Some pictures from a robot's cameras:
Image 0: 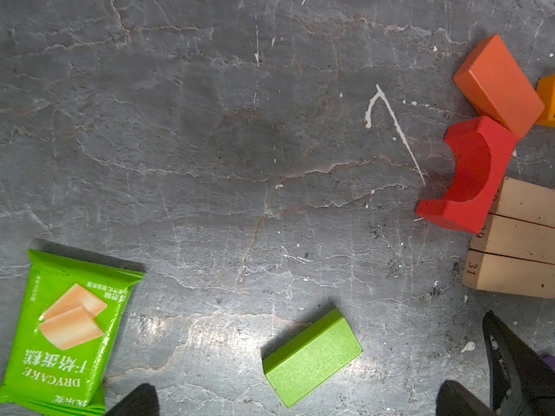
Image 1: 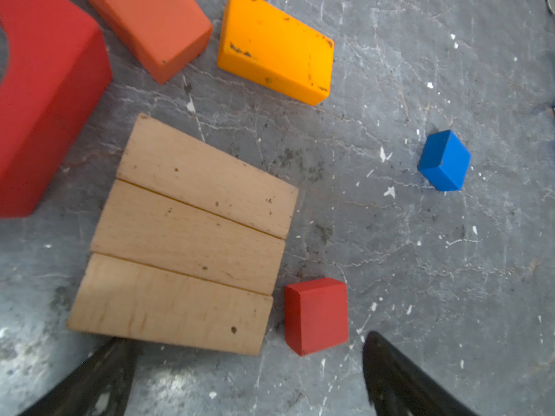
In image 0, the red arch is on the right.
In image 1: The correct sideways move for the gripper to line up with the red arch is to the left.
